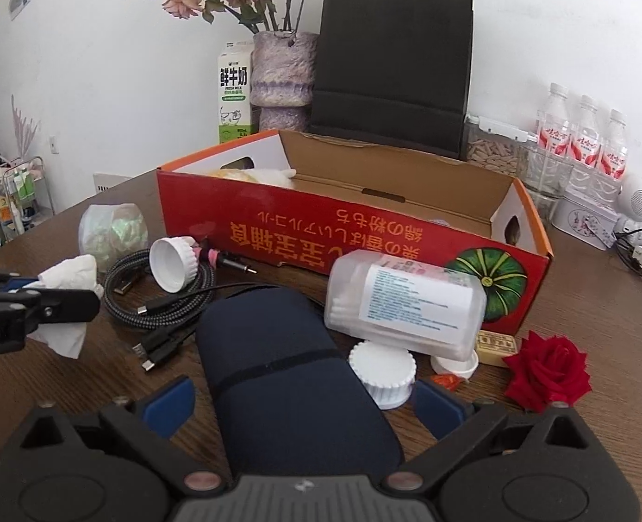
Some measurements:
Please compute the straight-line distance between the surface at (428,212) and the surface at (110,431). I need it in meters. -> The distance from the surface at (428,212) to the surface at (110,431) is 0.413 meters.
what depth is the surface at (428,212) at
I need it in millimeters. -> The surface at (428,212) has a depth from the camera of 419 millimeters.
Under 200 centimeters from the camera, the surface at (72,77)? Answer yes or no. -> Yes
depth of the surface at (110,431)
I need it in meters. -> The surface at (110,431) has a depth from the camera of 0.065 meters.
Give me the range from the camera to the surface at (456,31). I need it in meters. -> Seen from the camera, the surface at (456,31) lies at a depth of 0.401 meters.
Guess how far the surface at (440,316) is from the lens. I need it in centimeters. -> From the viewpoint of this photo, the surface at (440,316) is 16.6 centimeters away.
